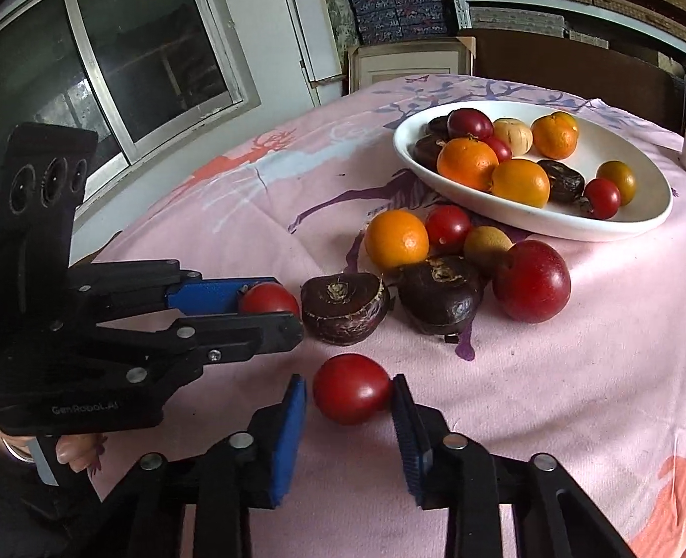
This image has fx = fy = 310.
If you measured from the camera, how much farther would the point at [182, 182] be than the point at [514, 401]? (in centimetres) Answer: 27.5 cm.
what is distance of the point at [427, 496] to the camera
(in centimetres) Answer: 6.1 cm.
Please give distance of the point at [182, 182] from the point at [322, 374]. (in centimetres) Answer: 39.1 cm.
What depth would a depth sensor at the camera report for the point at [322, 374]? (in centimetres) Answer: 11.3 cm.
